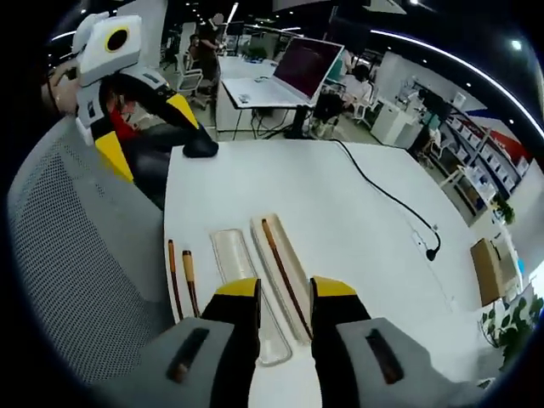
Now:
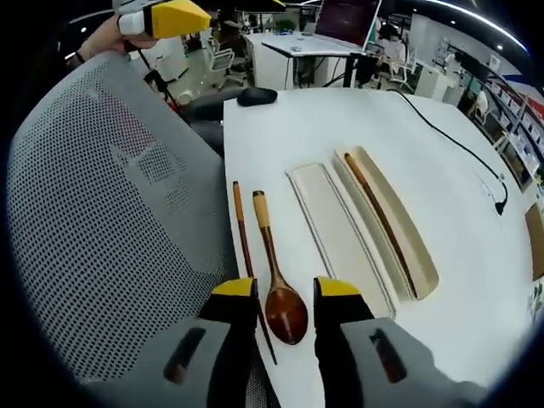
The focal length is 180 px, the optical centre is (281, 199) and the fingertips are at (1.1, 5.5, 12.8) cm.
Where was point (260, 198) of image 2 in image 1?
[188, 257]
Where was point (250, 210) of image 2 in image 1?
[180, 266]
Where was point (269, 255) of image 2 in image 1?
[193, 305]
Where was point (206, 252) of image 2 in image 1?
[152, 287]
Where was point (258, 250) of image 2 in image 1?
[186, 300]
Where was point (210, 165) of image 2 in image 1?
[151, 220]
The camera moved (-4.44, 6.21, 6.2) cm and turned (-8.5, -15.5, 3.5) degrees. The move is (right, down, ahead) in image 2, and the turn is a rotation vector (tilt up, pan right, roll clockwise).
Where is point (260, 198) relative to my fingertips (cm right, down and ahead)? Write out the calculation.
In image 1: (188, 257)
Lens distortion: too large to triangulate
Depth ≈ 23.1 cm
Right of the camera = (x - centre x) * depth / focal length = (260 - 281) * 23.1 / 180 = -2.7 cm
Down from the camera = (y - centre y) * depth / focal length = (198 - 199) * 23.1 / 180 = -0.1 cm
Offset = (right, down, depth) - fingertips = (-2.7, -0.1, 23.1) - (1.1, 5.5, 12.8) = (-3.8, -5.6, 10.3) cm
If I closed now, would that point be between the fingertips? no
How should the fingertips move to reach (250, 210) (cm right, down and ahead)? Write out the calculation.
In image 1: (180, 266)
Lens distortion: too large to triangulate
Depth ≈ 22.9 cm
Right of the camera = (x - centre x) * depth / focal length = (250 - 281) * 22.9 / 180 = -3.9 cm
Down from the camera = (y - centre y) * depth / focal length = (210 - 199) * 22.9 / 180 = 1.4 cm
Offset = (right, down, depth) - fingertips = (-3.9, 1.4, 22.9) - (1.1, 5.5, 12.8) = (-5.0, -4.1, 10.1) cm
If I closed now, would that point be between the fingertips? no
